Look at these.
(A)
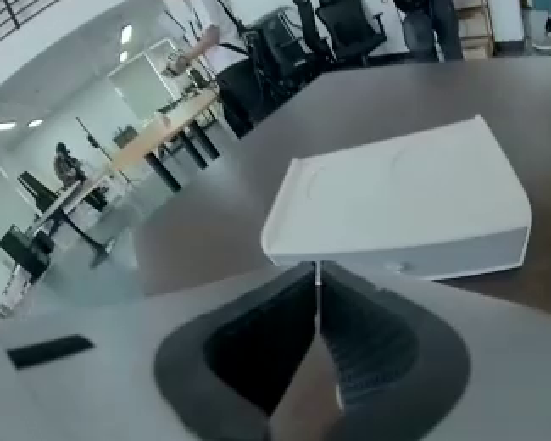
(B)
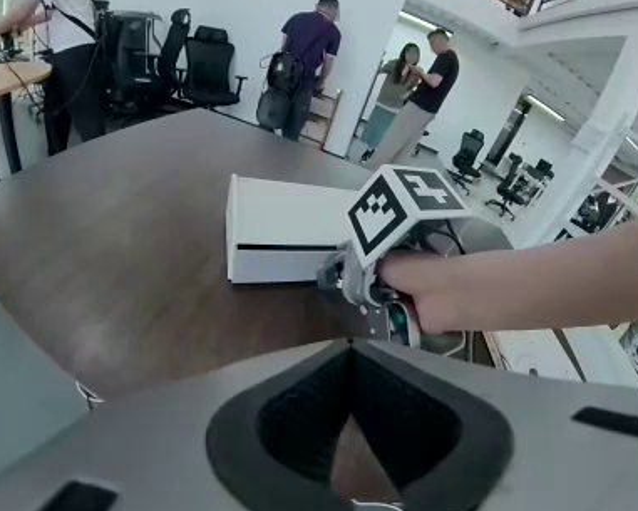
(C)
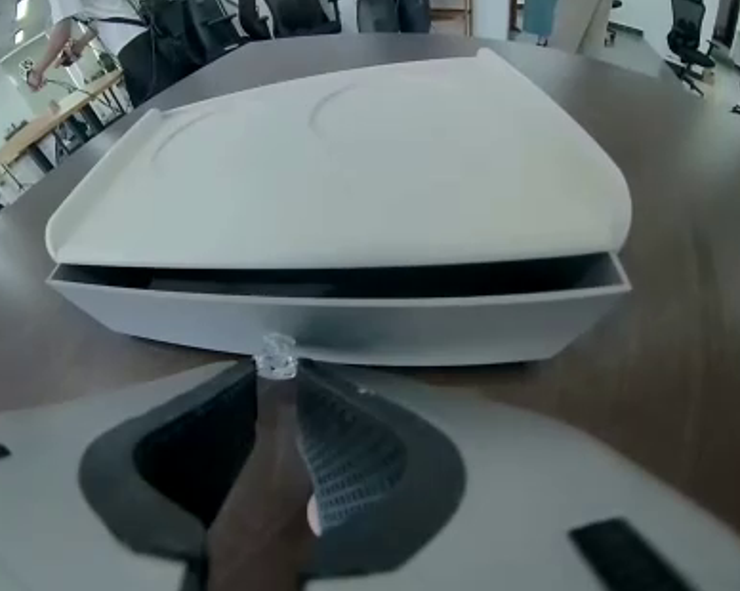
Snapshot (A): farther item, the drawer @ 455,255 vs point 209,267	Point 209,267
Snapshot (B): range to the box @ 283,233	34.5 centimeters
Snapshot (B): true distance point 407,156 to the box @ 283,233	281.4 centimeters
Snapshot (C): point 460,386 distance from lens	15.7 centimeters
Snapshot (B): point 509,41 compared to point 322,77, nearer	Point 322,77
